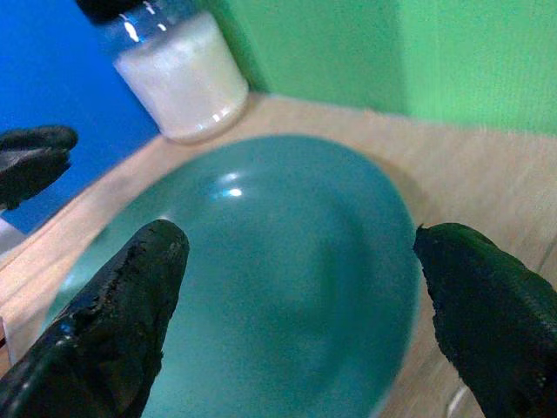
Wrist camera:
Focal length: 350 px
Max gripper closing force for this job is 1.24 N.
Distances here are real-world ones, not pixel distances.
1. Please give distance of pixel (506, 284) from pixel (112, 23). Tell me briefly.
Roughly 336 millimetres in a straight line.
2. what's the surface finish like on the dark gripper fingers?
They look wrinkled and slightly shiny.
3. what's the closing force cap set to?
The closing force cap is 1.24 N.
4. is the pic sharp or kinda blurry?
It's fairly soft and blurry overall, especially toward the background.
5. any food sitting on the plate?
No, the plate is empty.
